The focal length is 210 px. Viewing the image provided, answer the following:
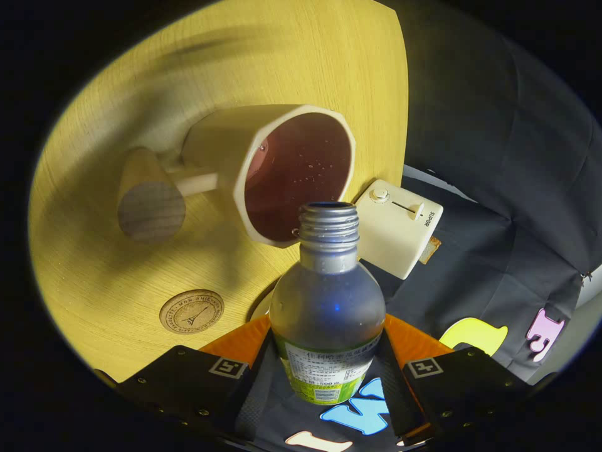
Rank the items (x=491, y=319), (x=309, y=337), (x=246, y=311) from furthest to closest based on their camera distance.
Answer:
1. (x=491, y=319)
2. (x=246, y=311)
3. (x=309, y=337)

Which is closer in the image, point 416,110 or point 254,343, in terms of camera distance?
point 254,343

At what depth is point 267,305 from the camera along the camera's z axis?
0.292 meters

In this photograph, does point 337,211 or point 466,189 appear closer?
point 337,211

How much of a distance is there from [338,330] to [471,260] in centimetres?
80.5

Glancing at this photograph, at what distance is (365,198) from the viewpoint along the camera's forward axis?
371mm

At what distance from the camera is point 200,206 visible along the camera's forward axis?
17.1 cm

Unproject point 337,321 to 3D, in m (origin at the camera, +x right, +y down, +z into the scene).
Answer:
(0.015, 0.050, 0.083)

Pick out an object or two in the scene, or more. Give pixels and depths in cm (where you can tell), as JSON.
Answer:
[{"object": "round wooden knob", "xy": [150, 211]}, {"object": "wooden table", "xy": [217, 69]}, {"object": "small cream toaster", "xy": [399, 230], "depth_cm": 32.4}, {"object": "cream cup", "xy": [274, 173], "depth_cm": 16.6}, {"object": "clear plastic bottle", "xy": [326, 307]}, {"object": "round cork coaster", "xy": [192, 311], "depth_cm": 20.8}]

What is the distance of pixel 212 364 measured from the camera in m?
0.065

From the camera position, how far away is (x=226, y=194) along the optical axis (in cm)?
7.8

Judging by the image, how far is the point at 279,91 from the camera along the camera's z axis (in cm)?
15.8

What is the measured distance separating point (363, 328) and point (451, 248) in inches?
30.09

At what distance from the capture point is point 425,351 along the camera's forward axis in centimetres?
7.0

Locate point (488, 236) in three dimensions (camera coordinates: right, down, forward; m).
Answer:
(0.791, 0.041, 0.602)

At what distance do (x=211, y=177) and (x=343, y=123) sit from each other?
0.240ft

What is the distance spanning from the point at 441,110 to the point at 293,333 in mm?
911

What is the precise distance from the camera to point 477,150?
0.540 metres
